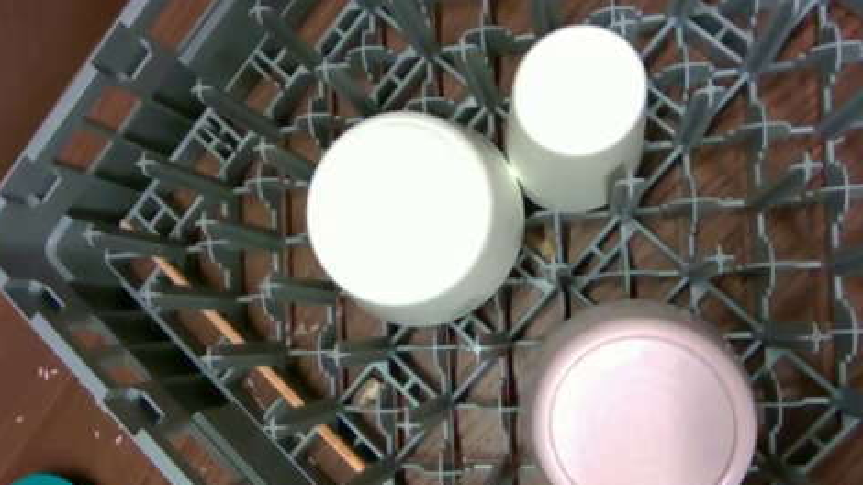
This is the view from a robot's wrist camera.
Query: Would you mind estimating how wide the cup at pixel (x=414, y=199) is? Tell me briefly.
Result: Approximately 0.114 meters.
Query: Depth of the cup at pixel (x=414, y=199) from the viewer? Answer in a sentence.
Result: The cup at pixel (x=414, y=199) sits about 0.295 meters away.
